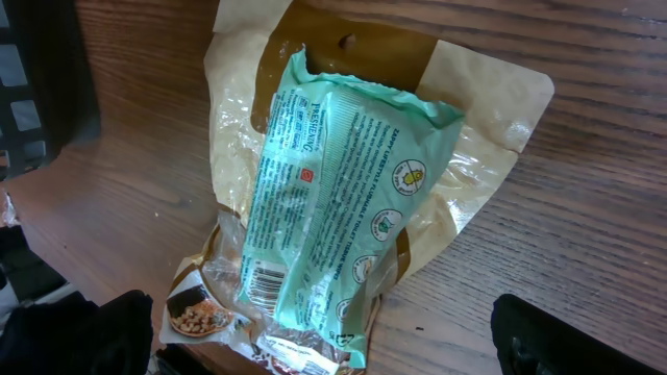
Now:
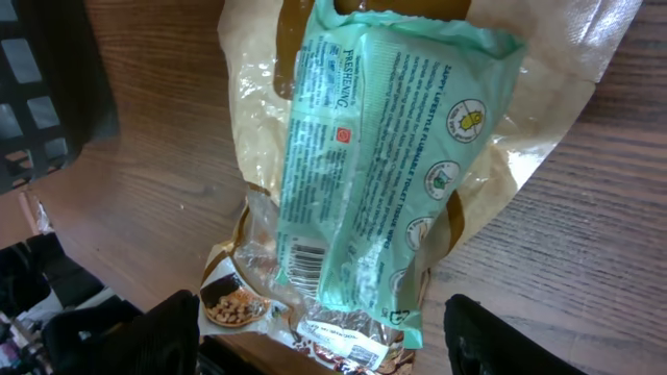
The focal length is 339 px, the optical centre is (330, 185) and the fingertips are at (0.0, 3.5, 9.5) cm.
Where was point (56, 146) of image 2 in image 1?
[36, 148]
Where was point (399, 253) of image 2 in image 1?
[346, 284]
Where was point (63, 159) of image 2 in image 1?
[40, 160]
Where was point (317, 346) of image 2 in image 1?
[274, 359]
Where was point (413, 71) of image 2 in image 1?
[367, 130]
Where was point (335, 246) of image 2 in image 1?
[293, 271]
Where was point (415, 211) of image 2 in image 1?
[361, 250]
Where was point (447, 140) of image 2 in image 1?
[392, 191]
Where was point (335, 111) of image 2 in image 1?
[301, 154]
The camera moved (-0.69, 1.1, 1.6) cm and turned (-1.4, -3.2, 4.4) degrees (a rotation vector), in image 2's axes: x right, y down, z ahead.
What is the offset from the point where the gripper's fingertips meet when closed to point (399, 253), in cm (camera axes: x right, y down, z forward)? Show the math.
Match in image 1: (346, 284)
Lens distortion: small
Without the rotation = (346, 284) rotated by (1.4, 3.2, -4.4) degrees = (372, 273)
Shift in x = 372 - 399 = -27 px
Pixels from centre = 372 - 330 = 42 px
Depth = (focal length * move right - pixels from centre * move ahead) / shift = (339 * (-0.69) - 42 * 1.6) / (-27) = (-233.91 - 67.2) / (-27) = -301.11 / (-27) = 11.2 cm
Right of the camera = (x - centre x) * depth / focal length = (399 - 330) * 11.2 / 339 = 2.3 cm
Down from the camera = (y - centre y) * depth / focal length = (253 - 185) * 11.2 / 339 = 2.2 cm
Offset = (right, down, depth) - fingertips = (2.3, 2.2, 11.2) - (0.0, 3.5, 9.5) = (2.3, -1.3, 1.7) cm
Between the fingers? no
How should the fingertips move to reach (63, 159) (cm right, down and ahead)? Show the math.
Match in image 1: (40, 160)
Lens distortion: small
Without the rotation = (40, 160) rotated by (1.4, 3.2, -4.4) degrees = (70, 174)
Shift in y = 174 - 159 = 15 px
Pixels from centre = 174 - 185 = -11 px
Depth = (focal length * move down - pixels from centre * move ahead) / shift = (339 * 1.1 - (-11) * 1.6) / 15 = (372.9 - (-17.6)) / 15 = 390.5 / 15 = 26.0 cm
Right of the camera ≈ -20.8 cm
Down from the camera ≈ -2.0 cm
Offset = (right, down, depth) - fingertips = (-20.8, -2.0, 26.0) - (0.0, 3.5, 9.5) = (-20.8, -5.5, 16.5) cm
Between the fingers? no
